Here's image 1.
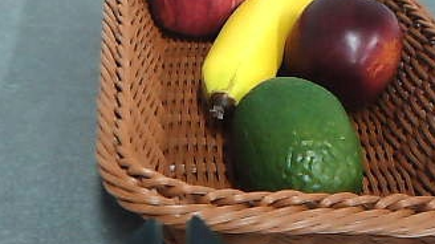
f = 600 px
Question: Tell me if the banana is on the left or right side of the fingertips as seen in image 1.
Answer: right

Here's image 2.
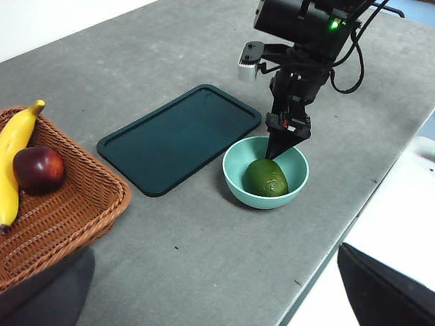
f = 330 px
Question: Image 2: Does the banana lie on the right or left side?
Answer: left

